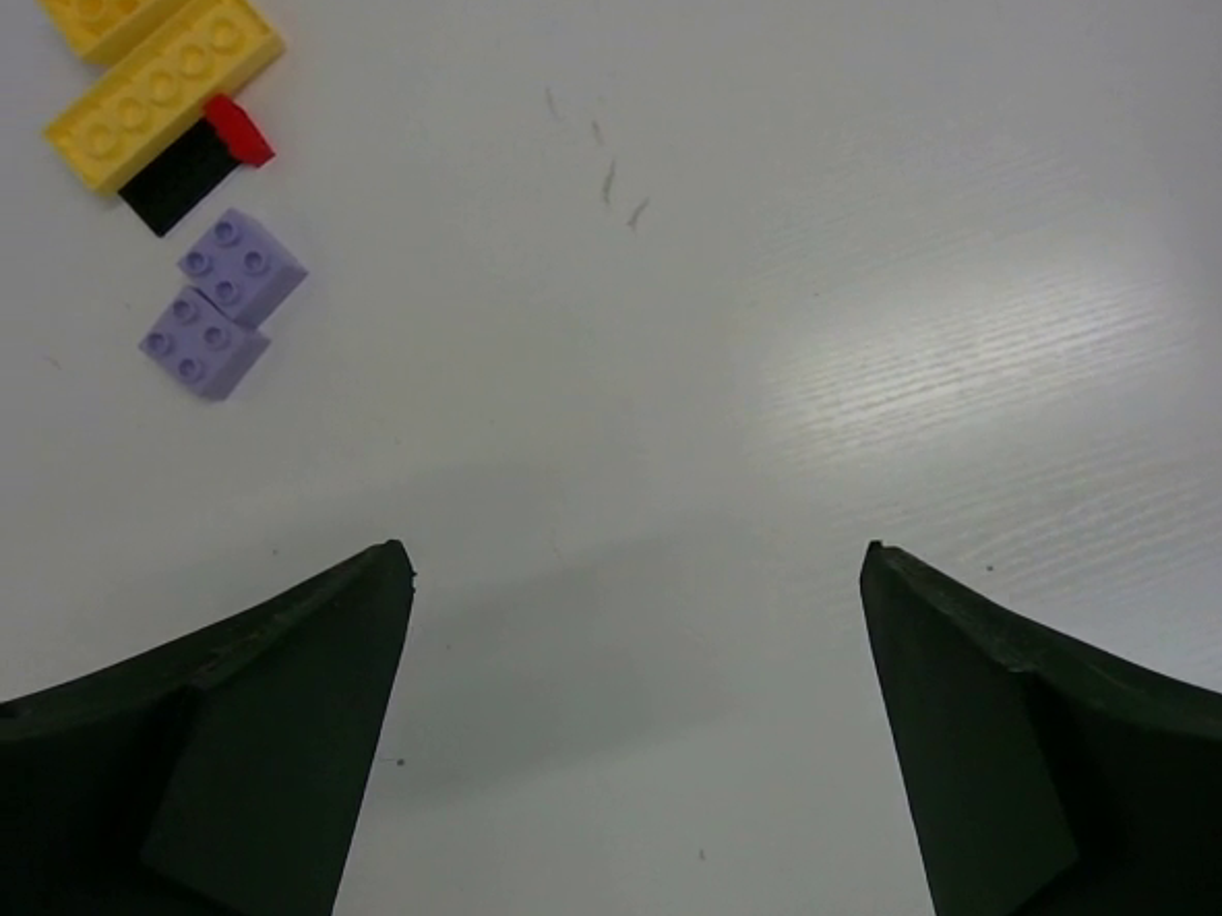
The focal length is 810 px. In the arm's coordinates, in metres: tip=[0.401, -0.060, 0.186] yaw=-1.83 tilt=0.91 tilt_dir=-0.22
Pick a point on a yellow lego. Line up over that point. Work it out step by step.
Yellow lego: at (218, 42)
Where the gripper would land: (672, 526)
Offset right in the picture ~ -0.178 m
Offset up in the picture ~ 0.194 m
Picture right, in the arm's axes = (cos(yaw), sin(yaw)) = (cos(-1.83), sin(-1.83)) = (-0.256, -0.967)
Picture up, in the arm's axes = (-sin(yaw), cos(yaw)) = (0.967, -0.256)
Move = offset right * picture right + offset up * picture up = -0.178 * (-0.256, -0.967) + 0.194 * (0.967, -0.256) = (0.233, 0.122) m
New position = tip + move = (0.401, -0.060) + (0.233, 0.122) = (0.634, 0.062) m
Length of the move = sqrt(0.233**2 + 0.122**2) = 0.263 m
Lined up before the move (within 0.02 m)? 0.263 >= 0.02, so no
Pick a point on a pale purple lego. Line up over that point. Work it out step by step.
Pale purple lego: at (236, 265)
Where the gripper would land: (672, 526)
Offset right in the picture ~ -0.166 m
Offset up in the picture ~ 0.102 m
Picture right, in the arm's axes = (cos(yaw), sin(yaw)) = (cos(-1.83), sin(-1.83)) = (-0.256, -0.967)
Picture up, in the arm's axes = (-sin(yaw), cos(yaw)) = (0.967, -0.256)
Move = offset right * picture right + offset up * picture up = -0.166 * (-0.256, -0.967) + 0.102 * (0.967, -0.256) = (0.141, 0.134) m
New position = tip + move = (0.401, -0.060) + (0.141, 0.134) = (0.542, 0.074) m
Length of the move = sqrt(0.141**2 + 0.134**2) = 0.195 m
Lined up before the move (within 0.02 m)? 0.195 >= 0.02, so no
